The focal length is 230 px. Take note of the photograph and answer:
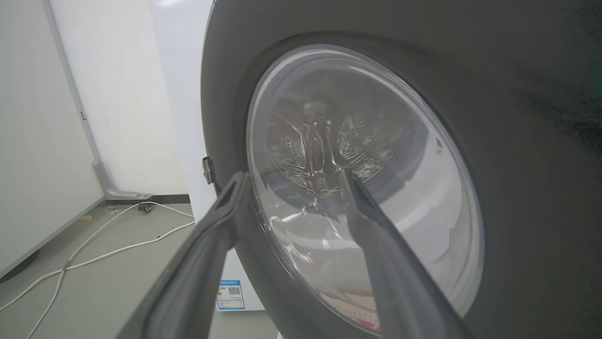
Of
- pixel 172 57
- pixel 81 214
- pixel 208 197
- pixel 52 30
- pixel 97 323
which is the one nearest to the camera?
pixel 172 57

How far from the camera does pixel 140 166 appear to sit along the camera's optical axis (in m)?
1.07

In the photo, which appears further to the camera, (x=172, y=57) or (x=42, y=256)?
(x=42, y=256)

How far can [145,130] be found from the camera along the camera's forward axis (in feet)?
3.28

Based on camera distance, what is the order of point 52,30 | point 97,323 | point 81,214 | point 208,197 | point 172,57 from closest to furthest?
point 172,57
point 208,197
point 97,323
point 52,30
point 81,214

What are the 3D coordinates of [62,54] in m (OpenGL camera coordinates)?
(-0.940, 0.451, -0.846)

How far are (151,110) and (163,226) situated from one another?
50.2 cm

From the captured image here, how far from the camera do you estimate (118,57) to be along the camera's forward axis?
86.5 centimetres

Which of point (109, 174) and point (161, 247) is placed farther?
point (109, 174)

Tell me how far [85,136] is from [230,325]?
1019 millimetres

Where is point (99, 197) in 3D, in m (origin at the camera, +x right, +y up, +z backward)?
(-0.958, -0.135, -1.071)

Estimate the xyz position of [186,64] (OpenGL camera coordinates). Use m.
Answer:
(-0.183, 0.167, -0.361)

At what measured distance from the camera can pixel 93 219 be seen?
3.481 ft

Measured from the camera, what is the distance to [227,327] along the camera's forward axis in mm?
608

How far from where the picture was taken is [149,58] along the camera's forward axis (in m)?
0.87

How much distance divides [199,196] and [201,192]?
0.043 feet

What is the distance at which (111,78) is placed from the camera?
900mm

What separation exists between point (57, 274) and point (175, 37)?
3.190 ft

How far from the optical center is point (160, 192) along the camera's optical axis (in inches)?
45.01

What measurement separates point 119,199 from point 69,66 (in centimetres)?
61.4

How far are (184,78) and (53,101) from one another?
0.90 m

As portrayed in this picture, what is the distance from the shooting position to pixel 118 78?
901 millimetres

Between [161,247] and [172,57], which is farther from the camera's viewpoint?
[161,247]
